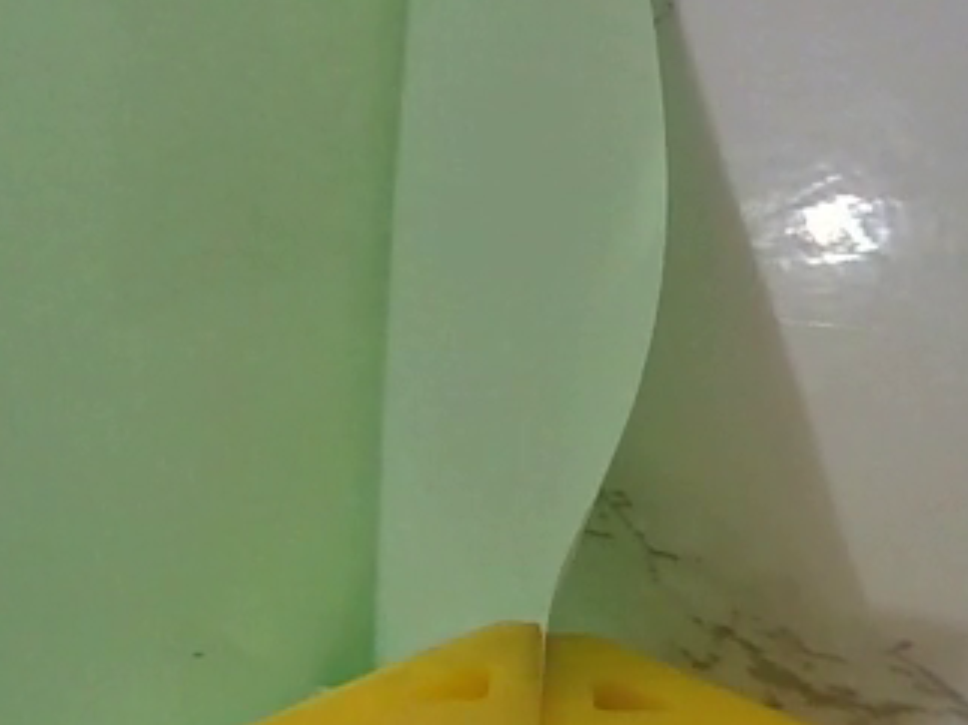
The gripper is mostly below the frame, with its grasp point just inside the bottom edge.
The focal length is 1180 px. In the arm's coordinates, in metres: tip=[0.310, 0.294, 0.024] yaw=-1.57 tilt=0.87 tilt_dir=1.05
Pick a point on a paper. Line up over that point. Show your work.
Paper: pixel (154, 43)
Going straight down, the gripper lands at: (632, 660)
Offset right in the image ≈ -0.038 m
Offset up in the image ≈ 0.053 m
Image right, in the arm's axes = (cos(yaw), sin(yaw)) = (cos(-1.57), sin(-1.57)) = (0.001, -1.000)
Image up, in the arm's axes = (-sin(yaw), cos(yaw)) = (1.000, 0.001)
Move = offset right × image right + offset up × image up = -0.038 × (0.001, -1.000) + 0.053 × (1.000, 0.001) = (0.053, 0.038) m
New position = tip + move = (0.310, 0.294) + (0.053, 0.038) = (0.363, 0.332) m
Distance to move = √(0.053² + 0.038²) = 0.065 m
Lined up to begin with (within 0.02 m)? 0.065 ≥ 0.02, so no
